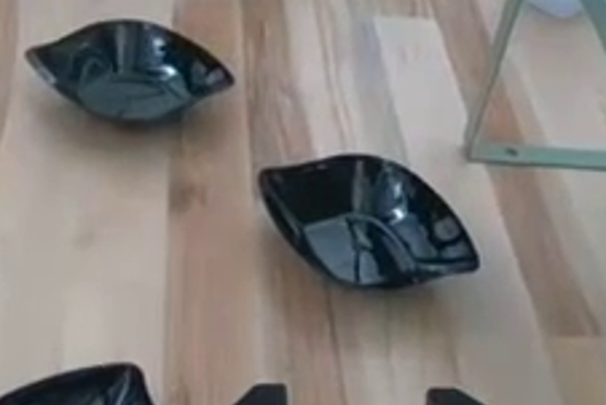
Q1. What size is the rounded dark plate @ x=127, y=68 along its longest edge? Report lengths in cm. Round it. Just the number.
A1. 10

Q2. Grasp planning: width of the black mini plate @ x=371, y=226? Report lengths in cm. Round it. Just the number.
A2. 8

